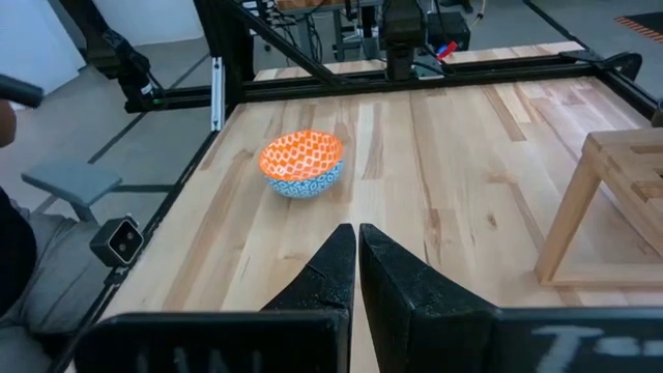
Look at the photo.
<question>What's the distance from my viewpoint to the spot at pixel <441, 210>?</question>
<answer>Estimated at 43.1 cm.</answer>
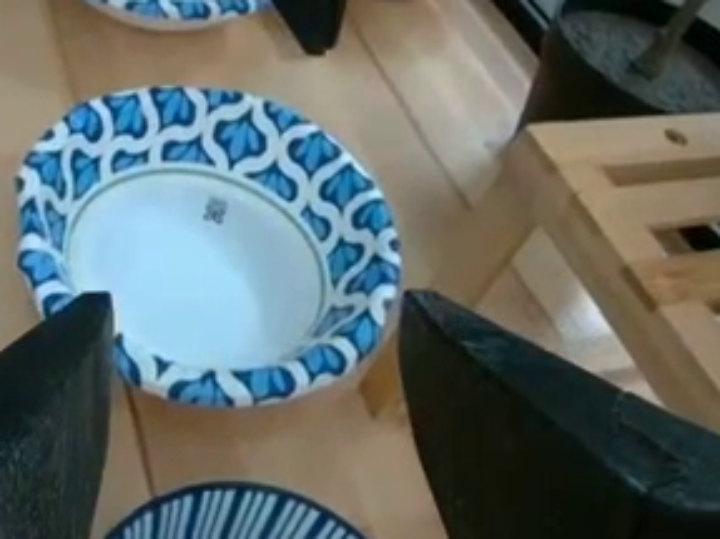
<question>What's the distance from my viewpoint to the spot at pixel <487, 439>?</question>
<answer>Estimated at 8.6 cm.</answer>
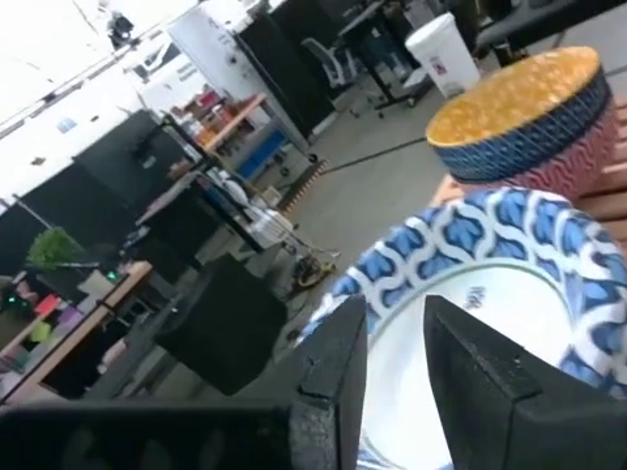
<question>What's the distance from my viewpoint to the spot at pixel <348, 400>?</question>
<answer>Estimated at 6.2 cm.</answer>
